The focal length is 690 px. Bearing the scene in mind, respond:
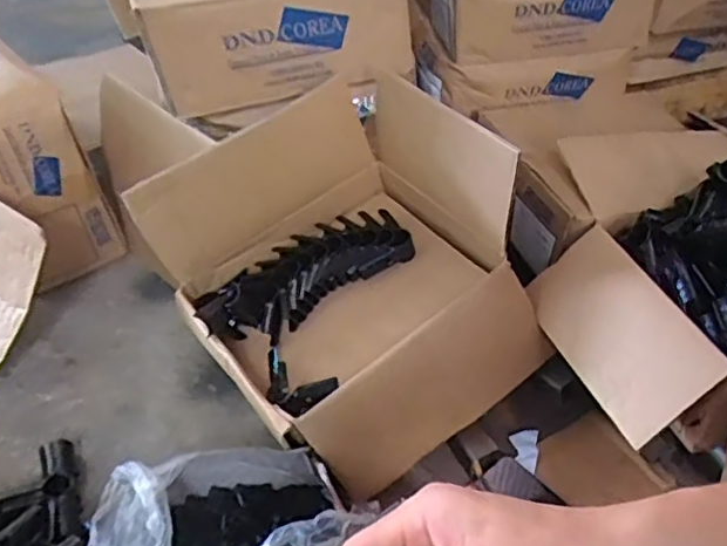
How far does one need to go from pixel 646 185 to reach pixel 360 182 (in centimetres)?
40.8

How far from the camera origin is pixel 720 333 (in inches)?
25.96

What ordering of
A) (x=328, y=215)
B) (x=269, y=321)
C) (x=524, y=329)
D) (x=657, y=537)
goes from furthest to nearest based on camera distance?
1. (x=328, y=215)
2. (x=269, y=321)
3. (x=524, y=329)
4. (x=657, y=537)

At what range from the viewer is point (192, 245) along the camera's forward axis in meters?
0.92

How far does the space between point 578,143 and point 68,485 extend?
747 mm

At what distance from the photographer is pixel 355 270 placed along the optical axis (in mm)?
923

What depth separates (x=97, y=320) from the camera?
108.1cm

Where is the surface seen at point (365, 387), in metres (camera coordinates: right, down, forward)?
(0.007, 0.127, 0.770)

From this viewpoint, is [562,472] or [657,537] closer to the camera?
[657,537]

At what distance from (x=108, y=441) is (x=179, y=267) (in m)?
0.23

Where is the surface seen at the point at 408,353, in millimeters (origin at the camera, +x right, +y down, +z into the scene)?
(54, 91, 770)

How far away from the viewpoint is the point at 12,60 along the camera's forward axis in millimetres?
1045

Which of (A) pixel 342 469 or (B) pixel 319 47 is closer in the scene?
(A) pixel 342 469

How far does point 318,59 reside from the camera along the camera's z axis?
3.095 feet

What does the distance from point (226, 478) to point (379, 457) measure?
0.17 m

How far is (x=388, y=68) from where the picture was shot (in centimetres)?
93.2

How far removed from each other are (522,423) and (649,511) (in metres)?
0.61

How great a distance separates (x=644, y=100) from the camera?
114.0 centimetres

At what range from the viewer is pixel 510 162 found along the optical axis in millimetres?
747

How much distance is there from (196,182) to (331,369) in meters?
0.28

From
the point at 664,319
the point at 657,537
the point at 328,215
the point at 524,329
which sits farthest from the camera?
the point at 328,215

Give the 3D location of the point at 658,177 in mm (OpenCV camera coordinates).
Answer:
(422, -137, 931)

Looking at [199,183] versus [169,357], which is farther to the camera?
[169,357]
